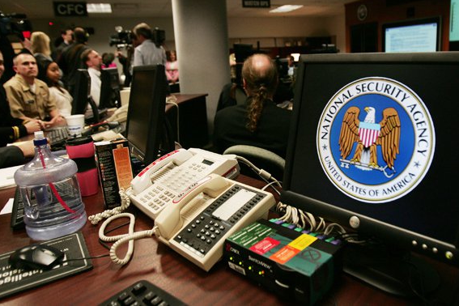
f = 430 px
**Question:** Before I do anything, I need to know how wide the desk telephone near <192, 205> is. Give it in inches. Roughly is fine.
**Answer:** 9 inches

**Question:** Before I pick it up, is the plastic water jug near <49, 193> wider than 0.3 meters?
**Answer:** nope

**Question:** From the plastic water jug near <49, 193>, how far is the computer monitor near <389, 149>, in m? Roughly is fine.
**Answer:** 0.77 meters

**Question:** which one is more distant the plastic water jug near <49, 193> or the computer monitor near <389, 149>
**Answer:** the plastic water jug

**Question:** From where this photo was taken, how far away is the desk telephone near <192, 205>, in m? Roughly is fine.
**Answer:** 0.82 meters

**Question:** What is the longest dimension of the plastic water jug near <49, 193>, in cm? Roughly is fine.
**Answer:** 24 centimeters

